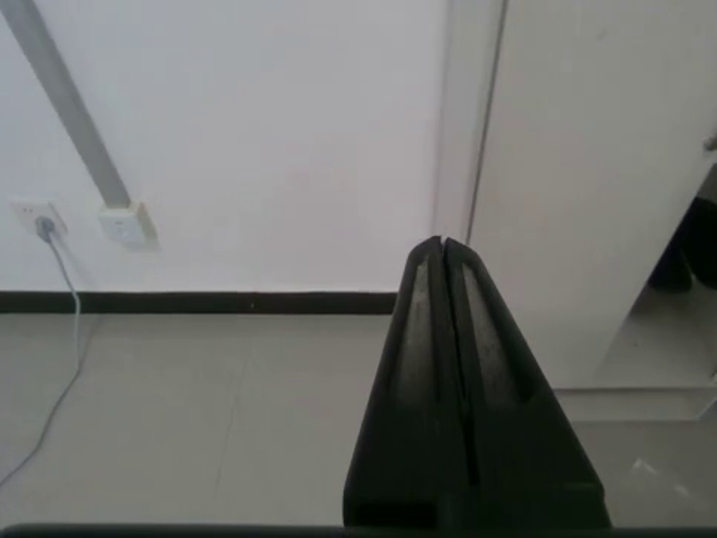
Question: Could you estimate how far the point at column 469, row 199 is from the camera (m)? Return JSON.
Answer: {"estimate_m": 0.483}

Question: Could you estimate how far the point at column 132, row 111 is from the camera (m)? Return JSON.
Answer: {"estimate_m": 0.755}

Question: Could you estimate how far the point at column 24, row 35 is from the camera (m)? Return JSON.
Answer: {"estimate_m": 0.679}

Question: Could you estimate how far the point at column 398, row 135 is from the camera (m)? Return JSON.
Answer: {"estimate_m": 0.751}

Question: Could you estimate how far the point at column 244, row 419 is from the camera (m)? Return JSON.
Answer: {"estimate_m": 0.925}

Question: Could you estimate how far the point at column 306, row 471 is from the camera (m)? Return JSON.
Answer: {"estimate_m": 0.855}

